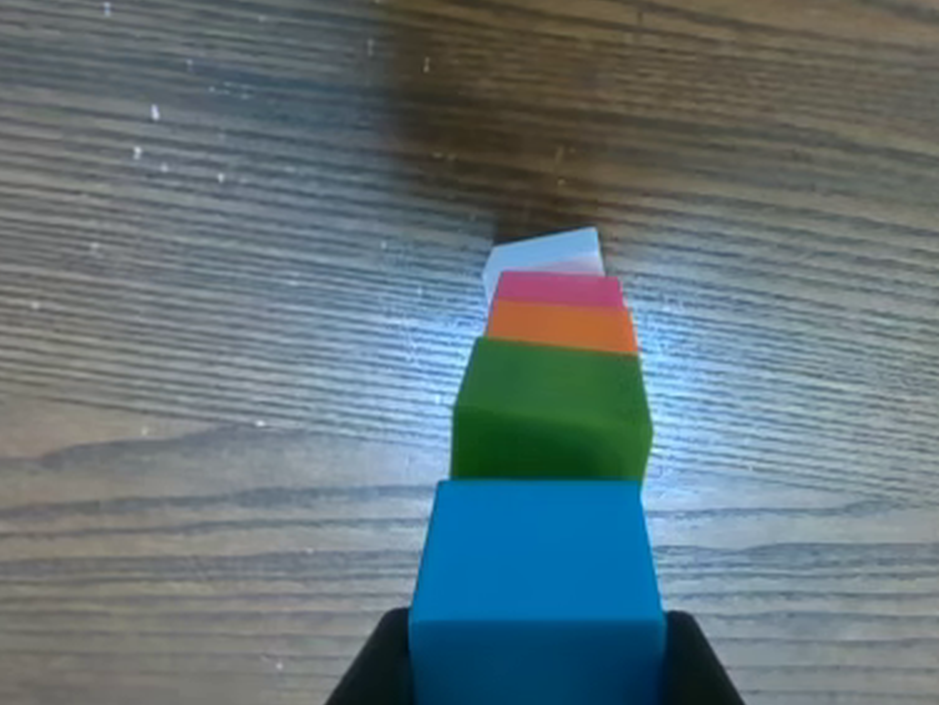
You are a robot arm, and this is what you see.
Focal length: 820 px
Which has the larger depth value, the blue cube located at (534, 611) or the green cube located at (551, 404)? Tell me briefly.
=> The farther one is the green cube.
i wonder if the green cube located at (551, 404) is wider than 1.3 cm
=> Yes.
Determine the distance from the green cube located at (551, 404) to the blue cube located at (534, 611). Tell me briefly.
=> Best guess: 3.5 cm.
